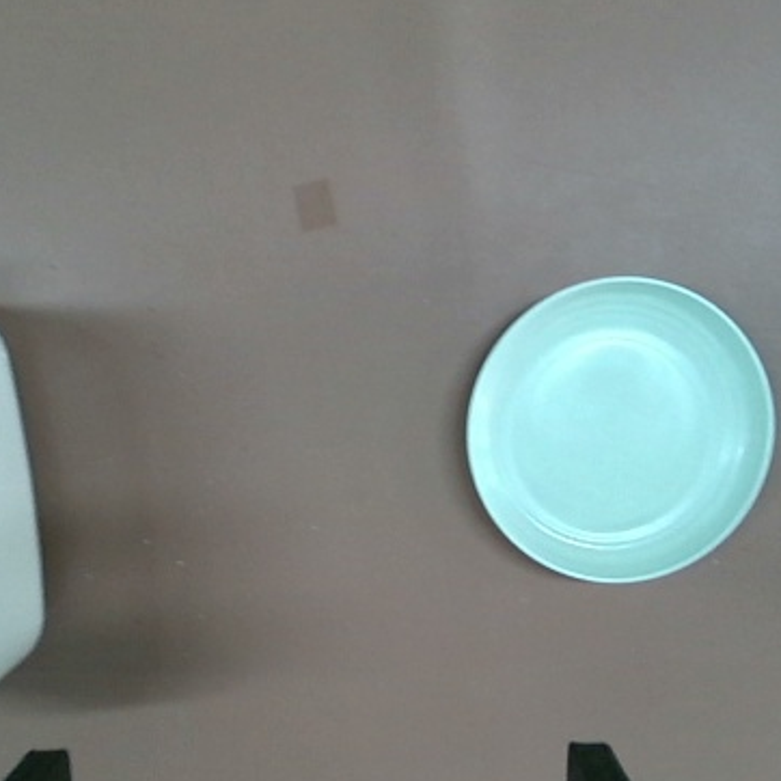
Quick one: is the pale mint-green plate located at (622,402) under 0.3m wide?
yes

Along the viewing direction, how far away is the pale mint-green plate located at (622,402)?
55.6cm.

